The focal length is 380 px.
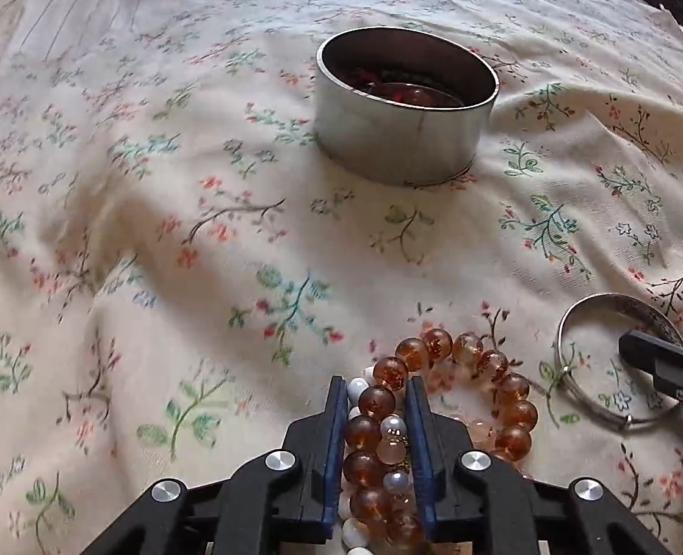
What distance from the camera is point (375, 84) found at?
0.211m

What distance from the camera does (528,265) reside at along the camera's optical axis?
0.507 ft

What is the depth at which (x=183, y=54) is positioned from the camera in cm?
27.1

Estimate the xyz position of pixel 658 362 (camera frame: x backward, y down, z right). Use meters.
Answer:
(-0.105, 0.032, 0.122)

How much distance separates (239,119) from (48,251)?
144 millimetres

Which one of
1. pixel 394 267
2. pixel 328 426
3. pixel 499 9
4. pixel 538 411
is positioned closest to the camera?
pixel 328 426

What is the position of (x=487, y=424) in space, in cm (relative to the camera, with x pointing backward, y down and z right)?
(-11.5, 5.0, 5.0)

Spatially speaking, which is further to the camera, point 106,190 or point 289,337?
point 106,190

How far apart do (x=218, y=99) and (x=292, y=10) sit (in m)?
0.205

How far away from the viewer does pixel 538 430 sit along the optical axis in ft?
0.370

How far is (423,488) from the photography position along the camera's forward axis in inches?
2.71

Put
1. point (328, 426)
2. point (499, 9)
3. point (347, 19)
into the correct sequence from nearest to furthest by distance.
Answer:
point (328, 426)
point (347, 19)
point (499, 9)

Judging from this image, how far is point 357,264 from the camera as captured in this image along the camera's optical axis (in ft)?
0.507

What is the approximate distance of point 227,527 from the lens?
0.055 m

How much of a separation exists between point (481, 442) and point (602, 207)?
0.492ft

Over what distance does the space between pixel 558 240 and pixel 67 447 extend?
23.5cm

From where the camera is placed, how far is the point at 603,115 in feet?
0.626

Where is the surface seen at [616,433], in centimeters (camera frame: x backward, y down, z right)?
(-10.0, 5.6, 9.8)

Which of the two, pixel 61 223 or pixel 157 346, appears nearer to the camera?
pixel 157 346

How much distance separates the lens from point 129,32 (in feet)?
1.174

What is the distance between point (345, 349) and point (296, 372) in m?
0.019
